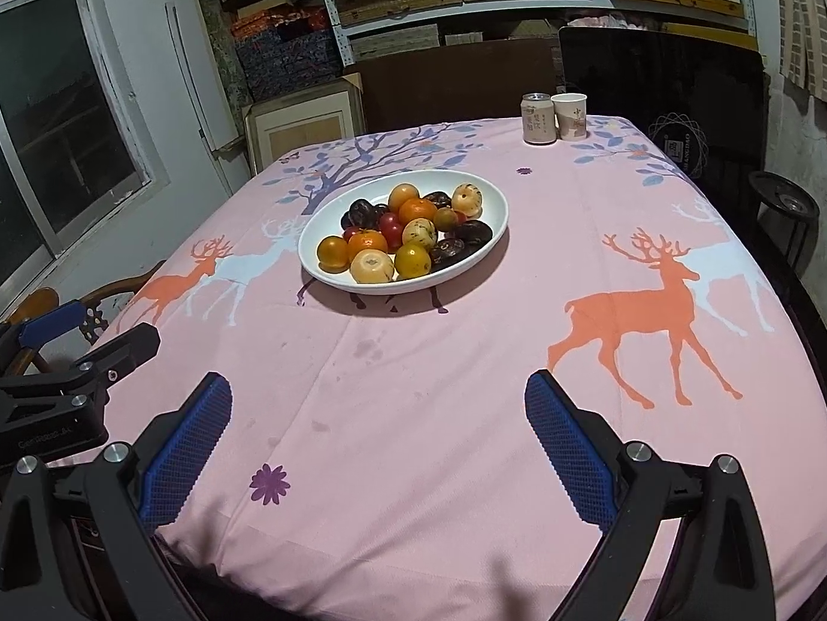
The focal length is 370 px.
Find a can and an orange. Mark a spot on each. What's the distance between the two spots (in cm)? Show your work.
Can: at (535, 107), depth ≈ 58.1 cm
Orange: at (369, 240), depth ≈ 40.0 cm
Gap in the image plane ≈ 39.3 cm
Depth gap = 58.1 - 40.0 = 18.1 cm
Distance = √(gap in the image plane² + depth gap²) = √(39.3² + 18.1²) = 43.3 cm
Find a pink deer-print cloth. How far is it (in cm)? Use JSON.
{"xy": [378, 488], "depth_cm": 21.9}
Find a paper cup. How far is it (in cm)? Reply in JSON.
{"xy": [568, 104], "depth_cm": 56.1}
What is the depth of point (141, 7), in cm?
106.1
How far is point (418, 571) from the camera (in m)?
0.164
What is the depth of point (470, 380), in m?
0.276
